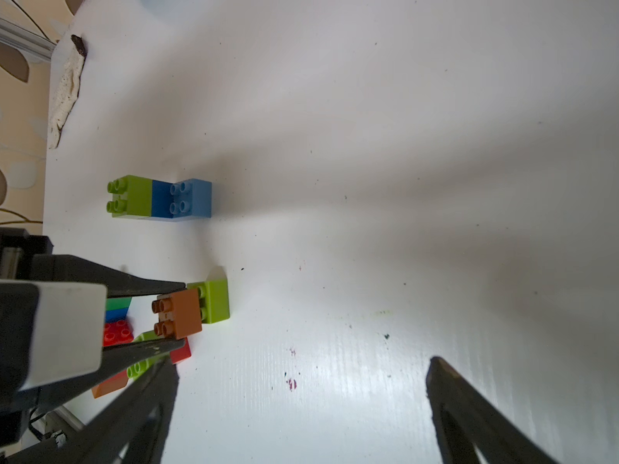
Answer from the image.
<question>Looking at this photo, what's the depth of the point at (527, 140)? Report lengths in inches. Digits only.</question>
<answer>4.7</answer>
<question>Give me the difference in range between the point at (339, 180) and the point at (580, 146), the first being farther. Report lengths in inches. Digits only.</question>
<answer>2.2</answer>
<question>distance camera the point at (464, 186)
Report lengths in inches. Digits only.</question>
<answer>5.2</answer>
<question>the depth at the point at (602, 60)? Report lengths in inches. Digits only.</question>
<answer>4.3</answer>
<question>Check: the point at (429, 192) nearer than 9in to camera? Return a boolean.</question>
<answer>True</answer>
<question>I'd like the distance from the camera to the point at (13, 289). Report lengths in inches. Digits only.</question>
<answer>3.7</answer>
